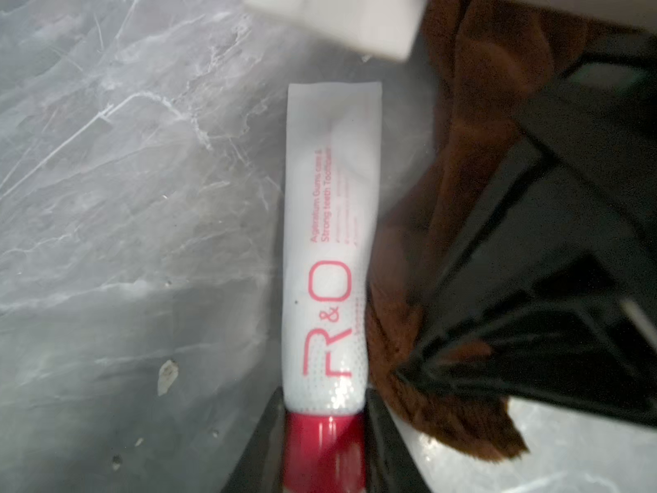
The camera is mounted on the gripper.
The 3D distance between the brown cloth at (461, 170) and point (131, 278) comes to 15.5 centimetres.
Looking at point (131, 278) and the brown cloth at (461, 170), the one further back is point (131, 278).
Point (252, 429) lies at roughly 11.4 centimetres from the camera.
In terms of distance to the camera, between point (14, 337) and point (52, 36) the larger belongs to point (52, 36).
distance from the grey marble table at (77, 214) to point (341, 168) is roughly 13.8 centimetres
